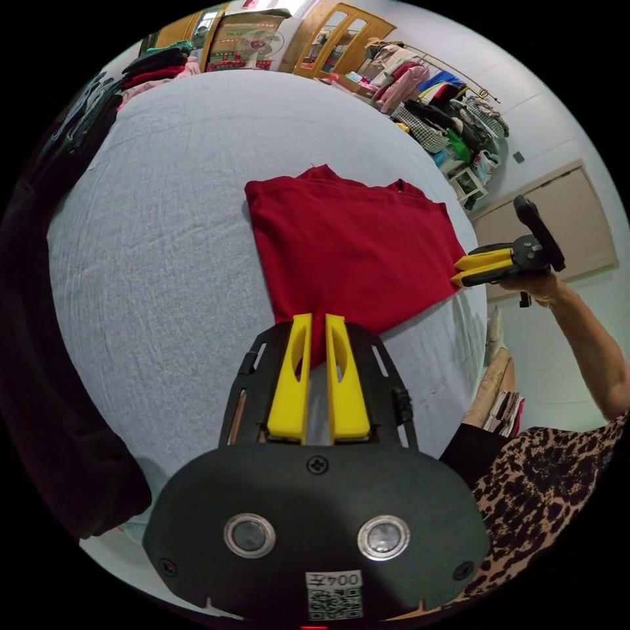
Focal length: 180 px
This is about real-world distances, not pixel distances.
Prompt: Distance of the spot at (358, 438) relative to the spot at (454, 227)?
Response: 53.8 cm.

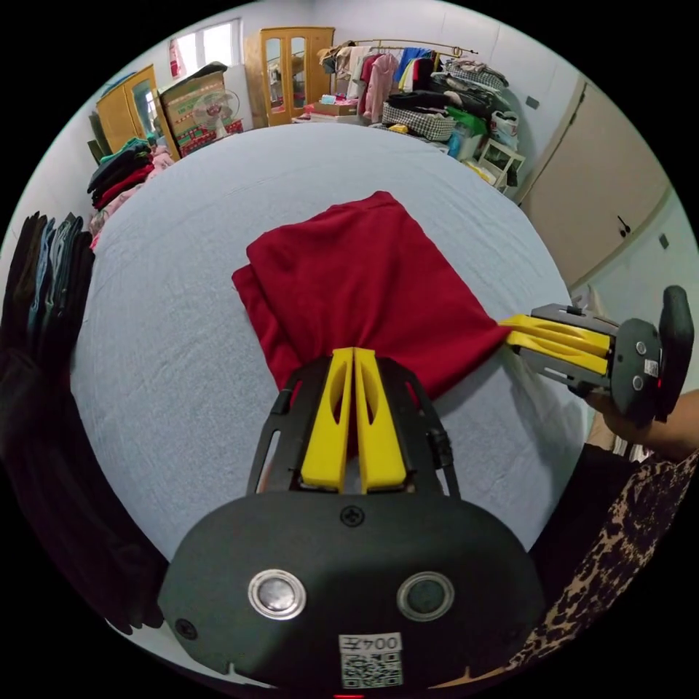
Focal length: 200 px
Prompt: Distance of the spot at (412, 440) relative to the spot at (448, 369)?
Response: 11.0 cm.

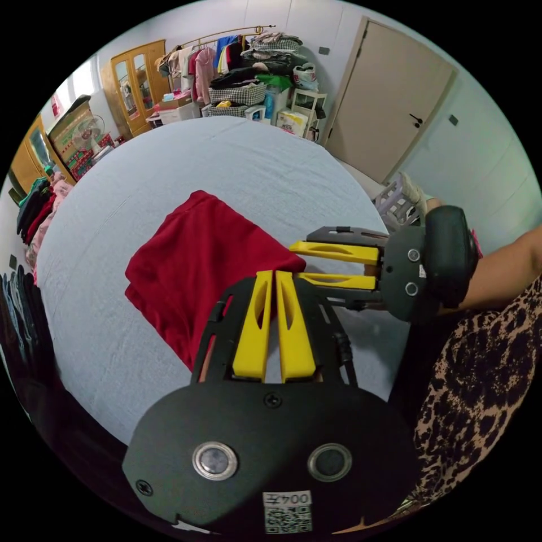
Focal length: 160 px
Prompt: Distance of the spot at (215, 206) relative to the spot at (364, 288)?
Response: 24.7 cm.

